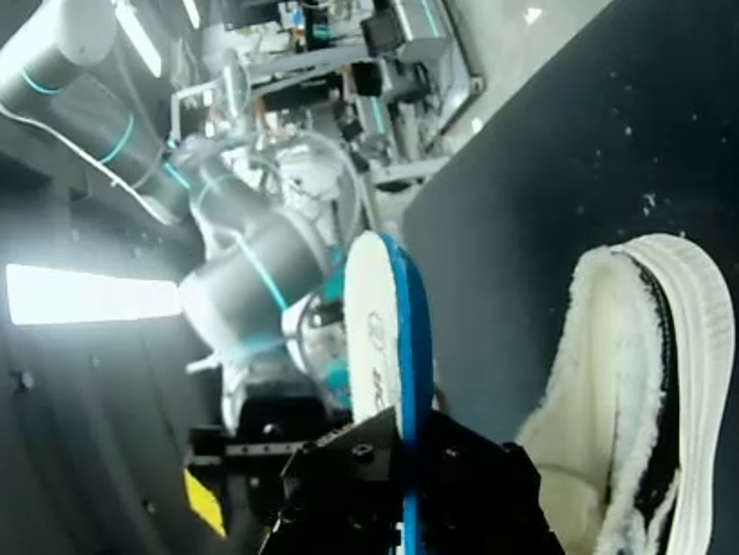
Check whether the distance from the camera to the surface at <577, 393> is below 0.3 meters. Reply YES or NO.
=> YES.
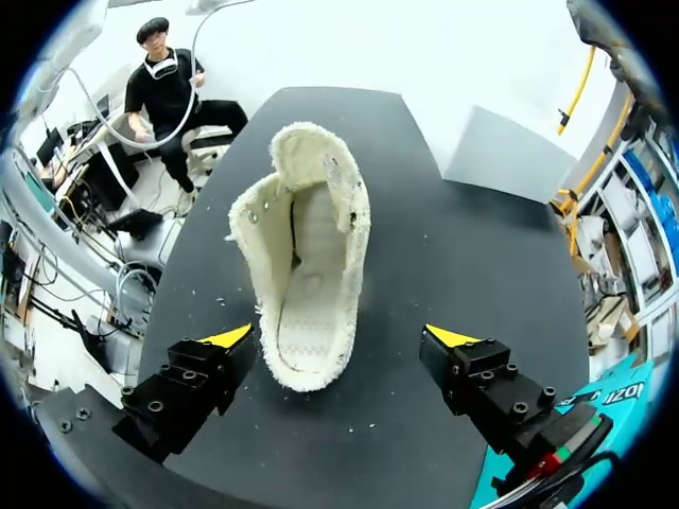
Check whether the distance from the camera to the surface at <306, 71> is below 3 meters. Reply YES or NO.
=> YES.
